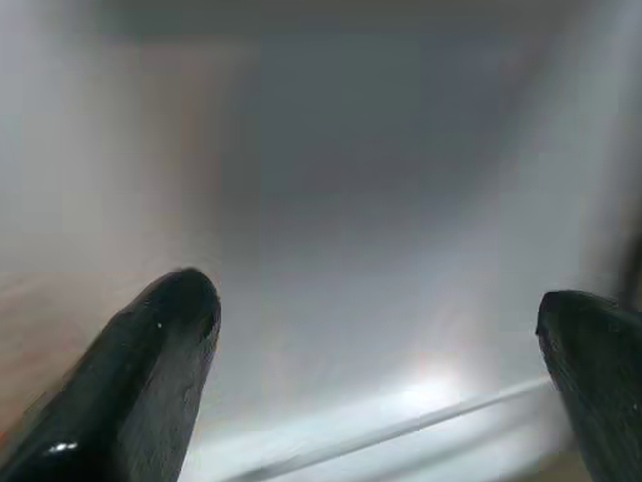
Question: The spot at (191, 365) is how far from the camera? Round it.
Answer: The spot at (191, 365) sits about 0.08 meters away.

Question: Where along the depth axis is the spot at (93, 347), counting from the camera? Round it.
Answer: The depth is 0.07 meters.

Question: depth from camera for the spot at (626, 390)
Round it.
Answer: The depth is 0.07 meters.

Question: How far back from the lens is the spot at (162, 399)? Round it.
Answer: Approximately 0.07 meters.

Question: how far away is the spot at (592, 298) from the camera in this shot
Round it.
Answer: Maybe 0.09 meters.

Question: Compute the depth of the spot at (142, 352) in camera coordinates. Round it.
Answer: Approximately 0.07 meters.

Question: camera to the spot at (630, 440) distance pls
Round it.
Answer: I'd estimate 0.07 meters.

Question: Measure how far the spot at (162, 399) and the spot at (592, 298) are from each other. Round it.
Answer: They're about 0.07 meters apart.

